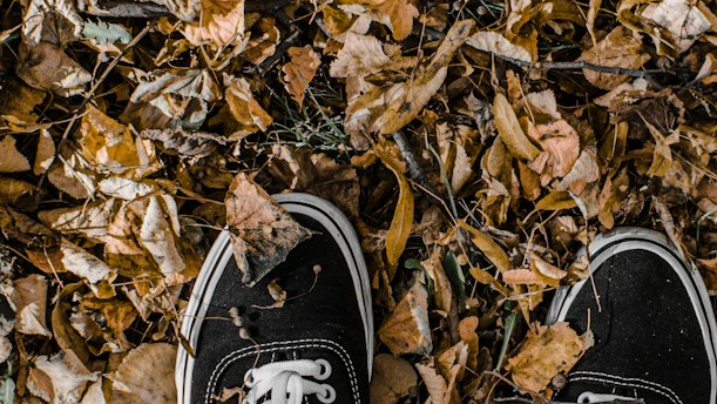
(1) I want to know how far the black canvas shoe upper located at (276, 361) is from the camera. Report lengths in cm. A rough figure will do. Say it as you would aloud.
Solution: seventy centimetres
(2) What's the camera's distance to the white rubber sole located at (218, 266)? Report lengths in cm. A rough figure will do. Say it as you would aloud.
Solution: seventy centimetres
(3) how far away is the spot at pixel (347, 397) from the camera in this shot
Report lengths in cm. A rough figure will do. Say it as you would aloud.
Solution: sixty-nine centimetres
